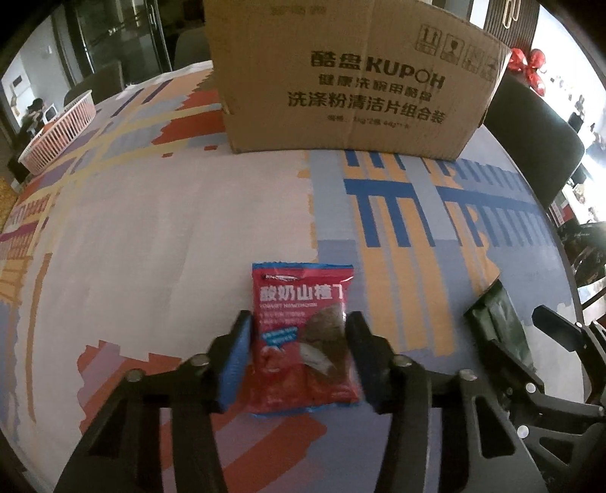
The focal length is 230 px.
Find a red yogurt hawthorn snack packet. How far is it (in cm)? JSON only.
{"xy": [302, 360], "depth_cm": 10.2}
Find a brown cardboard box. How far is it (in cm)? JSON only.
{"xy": [388, 76], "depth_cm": 11.8}
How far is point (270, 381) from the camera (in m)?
0.10
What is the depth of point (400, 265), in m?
0.14
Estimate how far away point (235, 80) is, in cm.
12.1
